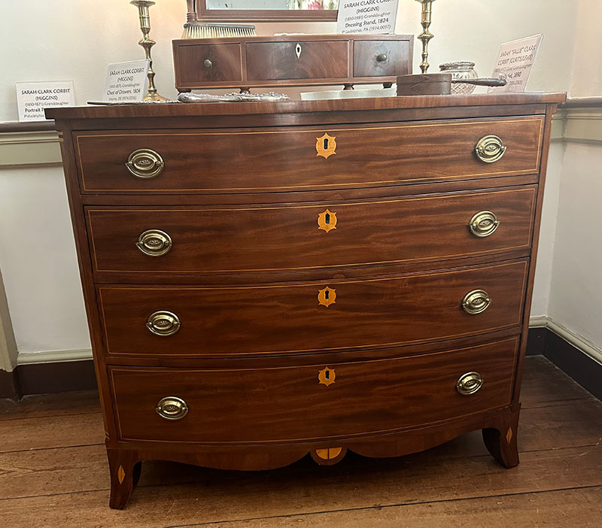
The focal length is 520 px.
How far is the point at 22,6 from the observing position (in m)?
1.71

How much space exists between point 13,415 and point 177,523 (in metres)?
0.91

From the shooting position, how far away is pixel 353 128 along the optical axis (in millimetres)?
1194

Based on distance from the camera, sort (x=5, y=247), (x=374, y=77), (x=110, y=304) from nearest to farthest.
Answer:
1. (x=110, y=304)
2. (x=374, y=77)
3. (x=5, y=247)

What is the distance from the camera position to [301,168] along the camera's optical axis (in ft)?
3.94

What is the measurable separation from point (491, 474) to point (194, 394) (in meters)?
0.93

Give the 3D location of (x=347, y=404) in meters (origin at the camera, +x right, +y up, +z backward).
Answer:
(0.12, -0.37, -1.39)

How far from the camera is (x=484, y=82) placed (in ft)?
4.34

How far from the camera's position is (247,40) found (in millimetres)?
1476

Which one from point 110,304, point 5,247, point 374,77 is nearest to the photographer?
point 110,304

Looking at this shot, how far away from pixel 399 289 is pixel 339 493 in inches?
25.8

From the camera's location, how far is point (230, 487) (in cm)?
157

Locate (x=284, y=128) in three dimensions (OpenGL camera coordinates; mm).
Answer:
(-36, 304, -1176)

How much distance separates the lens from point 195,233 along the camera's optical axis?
1241 mm

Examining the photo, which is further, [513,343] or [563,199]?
[563,199]

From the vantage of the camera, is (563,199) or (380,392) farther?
(563,199)

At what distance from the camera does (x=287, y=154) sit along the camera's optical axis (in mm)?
1191

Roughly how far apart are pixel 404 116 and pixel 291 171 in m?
0.29

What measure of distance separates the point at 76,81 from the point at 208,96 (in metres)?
0.82

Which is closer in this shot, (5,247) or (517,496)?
(517,496)

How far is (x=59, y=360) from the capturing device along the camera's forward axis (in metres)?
2.06

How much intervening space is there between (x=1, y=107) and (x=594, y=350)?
230cm

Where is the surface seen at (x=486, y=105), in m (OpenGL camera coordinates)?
(0.44, 0.38, -1.25)
